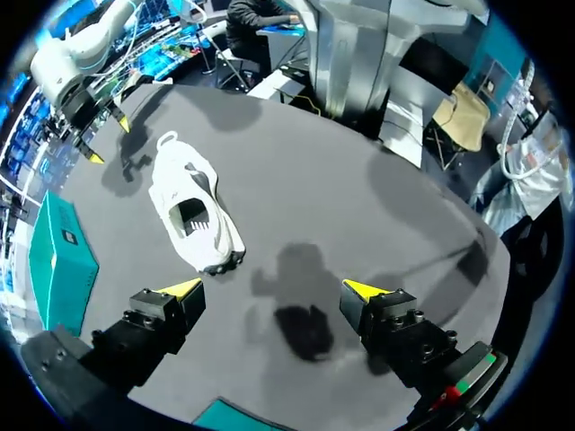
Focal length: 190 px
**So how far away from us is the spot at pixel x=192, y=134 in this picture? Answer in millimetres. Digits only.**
404

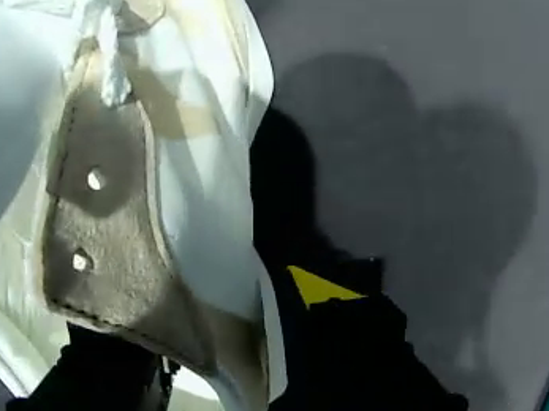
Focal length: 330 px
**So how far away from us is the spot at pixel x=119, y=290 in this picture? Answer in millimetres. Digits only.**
65

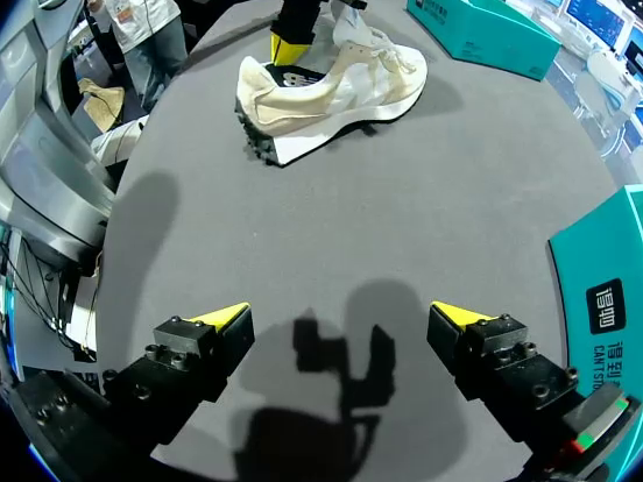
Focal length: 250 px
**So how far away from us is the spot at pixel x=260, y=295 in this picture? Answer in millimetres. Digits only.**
228

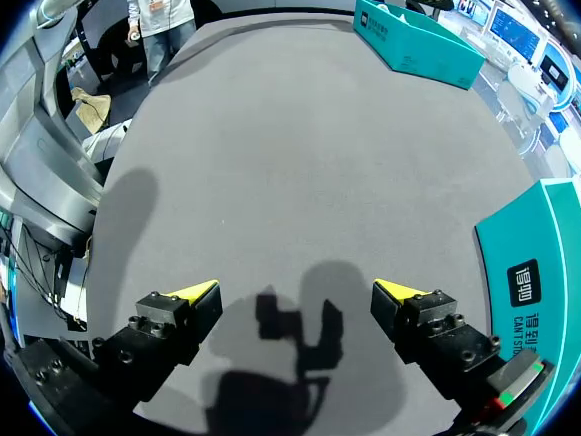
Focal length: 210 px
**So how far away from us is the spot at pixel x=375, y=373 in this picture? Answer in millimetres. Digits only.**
173

